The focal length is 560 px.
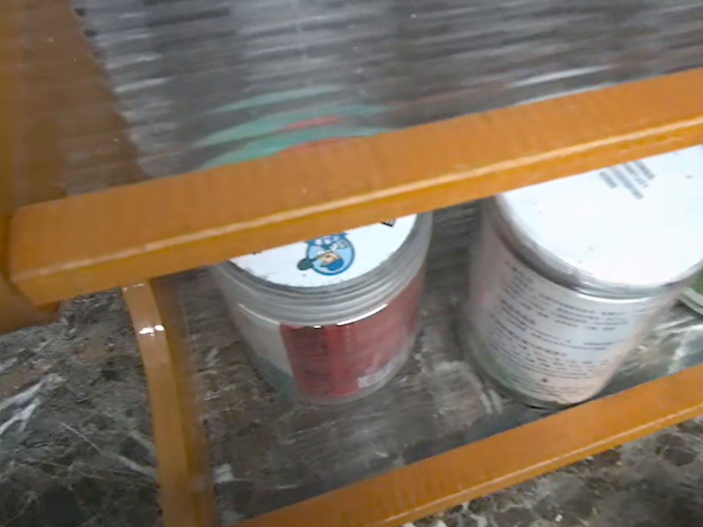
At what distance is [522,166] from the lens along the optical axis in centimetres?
13.2

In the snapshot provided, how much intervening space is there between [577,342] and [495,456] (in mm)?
63

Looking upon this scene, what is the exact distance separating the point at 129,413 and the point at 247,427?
0.179 ft

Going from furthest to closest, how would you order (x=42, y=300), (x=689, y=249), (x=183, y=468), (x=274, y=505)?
(x=274, y=505) → (x=183, y=468) → (x=689, y=249) → (x=42, y=300)

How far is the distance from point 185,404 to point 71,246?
0.137m

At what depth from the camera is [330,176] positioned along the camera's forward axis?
0.427 ft

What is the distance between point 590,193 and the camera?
18.0cm

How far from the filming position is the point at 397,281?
194 mm

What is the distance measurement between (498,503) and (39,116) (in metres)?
0.211

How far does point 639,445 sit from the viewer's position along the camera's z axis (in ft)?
0.809

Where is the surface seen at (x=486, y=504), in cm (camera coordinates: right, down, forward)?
(6.1, 10.1, 23.8)

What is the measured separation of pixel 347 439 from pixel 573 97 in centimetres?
17.4

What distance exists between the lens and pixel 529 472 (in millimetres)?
222

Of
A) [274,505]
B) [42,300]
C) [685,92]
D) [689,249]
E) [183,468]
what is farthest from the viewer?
[274,505]

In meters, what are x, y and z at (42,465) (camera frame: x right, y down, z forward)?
(-0.132, 0.084, 0.261)

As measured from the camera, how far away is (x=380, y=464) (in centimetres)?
25.0

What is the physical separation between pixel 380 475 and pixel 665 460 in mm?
135

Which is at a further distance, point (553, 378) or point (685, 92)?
point (553, 378)

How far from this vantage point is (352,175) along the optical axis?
5.13 inches

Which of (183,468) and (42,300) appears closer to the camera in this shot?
(42,300)

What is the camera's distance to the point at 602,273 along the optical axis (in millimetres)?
165

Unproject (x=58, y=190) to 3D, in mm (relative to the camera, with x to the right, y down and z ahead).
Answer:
(-62, -14, 136)

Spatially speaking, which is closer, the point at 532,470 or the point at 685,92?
the point at 685,92
